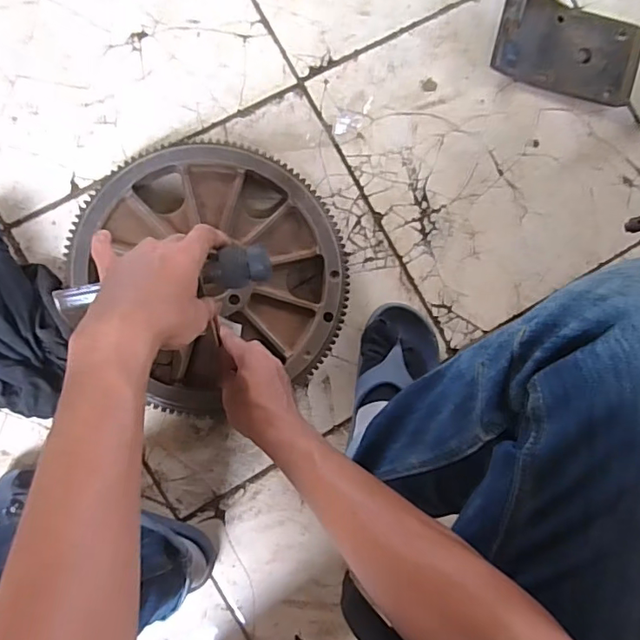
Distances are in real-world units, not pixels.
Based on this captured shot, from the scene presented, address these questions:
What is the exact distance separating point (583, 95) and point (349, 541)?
0.681 m

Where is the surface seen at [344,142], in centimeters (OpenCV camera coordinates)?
(3.1, -22.4, 69.5)

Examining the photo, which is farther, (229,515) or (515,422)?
(229,515)

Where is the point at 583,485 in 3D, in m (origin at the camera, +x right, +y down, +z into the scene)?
(0.138, 0.088, 0.268)

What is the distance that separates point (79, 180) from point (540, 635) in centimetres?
65.0

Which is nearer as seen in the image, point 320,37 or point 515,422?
point 515,422

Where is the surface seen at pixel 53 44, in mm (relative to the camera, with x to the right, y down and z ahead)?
(-320, -327, 660)

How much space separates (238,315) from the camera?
613mm

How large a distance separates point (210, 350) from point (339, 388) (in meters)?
0.170

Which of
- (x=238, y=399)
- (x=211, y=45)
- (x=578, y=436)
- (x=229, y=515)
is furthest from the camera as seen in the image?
(x=211, y=45)

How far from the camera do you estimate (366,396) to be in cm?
60.0

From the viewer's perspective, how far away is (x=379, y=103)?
0.707 metres

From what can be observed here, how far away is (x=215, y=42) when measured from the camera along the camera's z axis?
0.688m

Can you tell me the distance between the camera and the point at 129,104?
66.4 centimetres

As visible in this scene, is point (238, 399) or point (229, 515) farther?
point (229, 515)

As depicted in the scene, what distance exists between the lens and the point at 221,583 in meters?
0.611

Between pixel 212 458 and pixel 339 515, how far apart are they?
0.298 m

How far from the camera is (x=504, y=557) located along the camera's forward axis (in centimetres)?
31.2

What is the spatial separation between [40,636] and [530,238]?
693 mm

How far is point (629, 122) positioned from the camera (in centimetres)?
75.1

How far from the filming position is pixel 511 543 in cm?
30.5

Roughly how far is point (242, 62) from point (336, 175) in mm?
181

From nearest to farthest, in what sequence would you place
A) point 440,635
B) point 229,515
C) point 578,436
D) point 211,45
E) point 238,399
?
point 578,436
point 440,635
point 238,399
point 229,515
point 211,45
